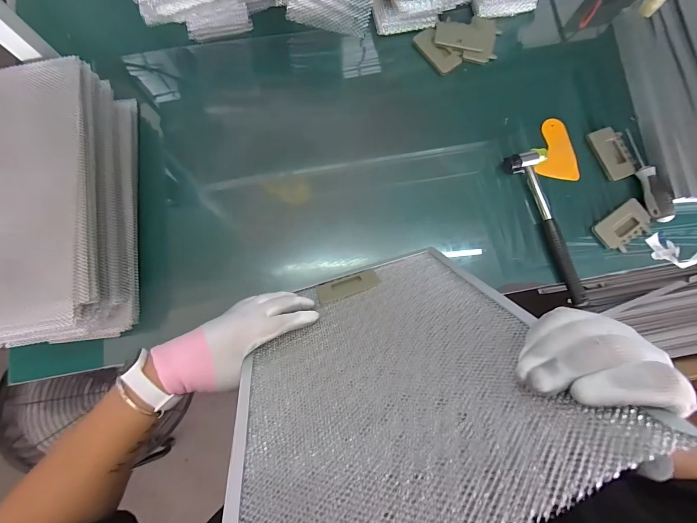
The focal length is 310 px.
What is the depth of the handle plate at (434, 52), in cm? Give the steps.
Opposite edges: (420, 32), (454, 69)
Real size ~ 8.5 cm
Size in pixels = sqrt((454 - 420)**2 + (69 - 32)**2) = 50 px
Depth = focal length * real size / size in pixels = 310 * 8.5 / 50 = 52.7 cm
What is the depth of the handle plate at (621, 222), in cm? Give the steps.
Opposite edges: (602, 244), (644, 208)
Real size ~ 8.5 cm
Size in pixels = sqrt((644 - 602)**2 + (244 - 208)**2) = 55 px
Depth = focal length * real size / size in pixels = 310 * 8.5 / 55 = 47.9 cm
